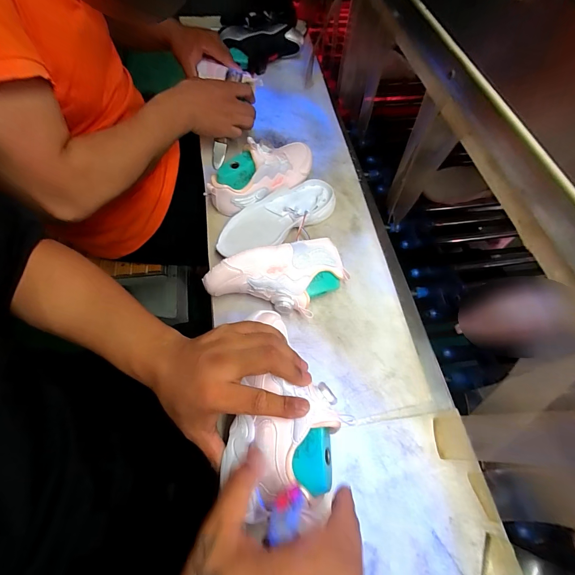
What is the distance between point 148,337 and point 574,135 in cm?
65.0

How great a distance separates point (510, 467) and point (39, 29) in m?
0.73

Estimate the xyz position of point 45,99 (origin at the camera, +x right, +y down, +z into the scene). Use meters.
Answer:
(-0.285, -0.222, 0.357)

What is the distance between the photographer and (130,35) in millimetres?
630

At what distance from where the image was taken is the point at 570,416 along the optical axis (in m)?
0.27

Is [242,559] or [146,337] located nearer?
[242,559]

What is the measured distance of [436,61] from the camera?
37.7cm

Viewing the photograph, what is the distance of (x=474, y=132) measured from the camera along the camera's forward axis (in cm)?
32.5

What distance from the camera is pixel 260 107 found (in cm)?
67.7

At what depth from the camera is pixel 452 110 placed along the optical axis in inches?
14.19

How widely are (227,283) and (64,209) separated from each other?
244 mm

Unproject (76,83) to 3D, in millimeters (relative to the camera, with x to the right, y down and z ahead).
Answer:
(-289, -279, 417)

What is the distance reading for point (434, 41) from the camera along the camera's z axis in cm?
37.4

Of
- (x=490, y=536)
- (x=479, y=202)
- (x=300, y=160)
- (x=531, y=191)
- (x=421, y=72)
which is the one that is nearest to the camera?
(x=531, y=191)

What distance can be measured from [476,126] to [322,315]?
0.917 feet

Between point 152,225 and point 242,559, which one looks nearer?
point 242,559

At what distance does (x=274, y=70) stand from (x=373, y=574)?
2.990ft

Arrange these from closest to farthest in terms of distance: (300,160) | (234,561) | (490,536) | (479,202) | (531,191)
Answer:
1. (234,561)
2. (531,191)
3. (490,536)
4. (300,160)
5. (479,202)

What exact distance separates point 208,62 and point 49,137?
0.36 m

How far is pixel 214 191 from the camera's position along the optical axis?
47.4cm

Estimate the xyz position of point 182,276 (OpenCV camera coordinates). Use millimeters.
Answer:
(-388, -44, 1143)

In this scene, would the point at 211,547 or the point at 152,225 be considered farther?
the point at 152,225

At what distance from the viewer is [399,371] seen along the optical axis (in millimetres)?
417
